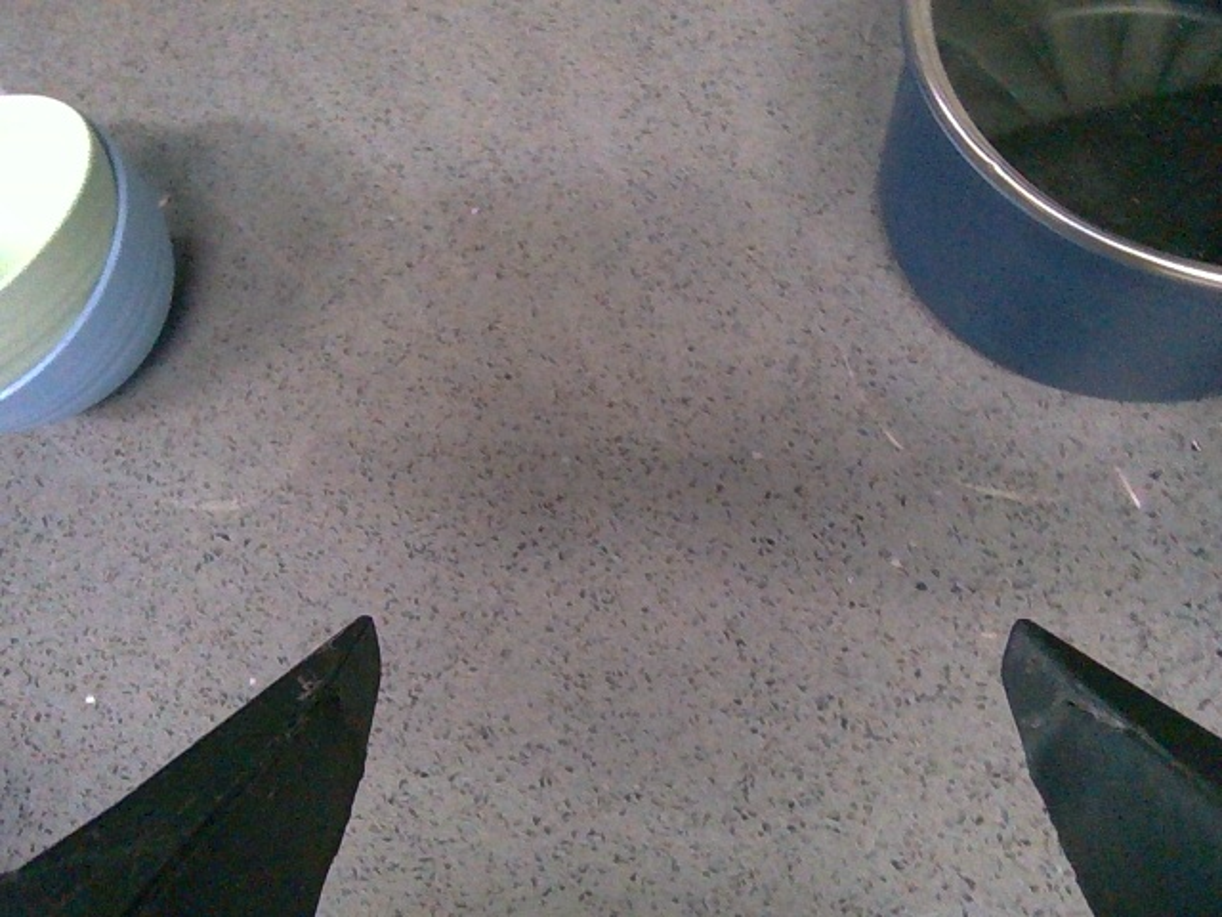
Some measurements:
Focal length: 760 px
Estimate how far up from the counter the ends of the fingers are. 0.153 metres.
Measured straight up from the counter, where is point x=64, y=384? 0.045 metres.
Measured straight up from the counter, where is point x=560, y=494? 0.000 metres.
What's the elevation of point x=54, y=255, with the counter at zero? 0.075 metres.
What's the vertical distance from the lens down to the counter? 0.255 metres.
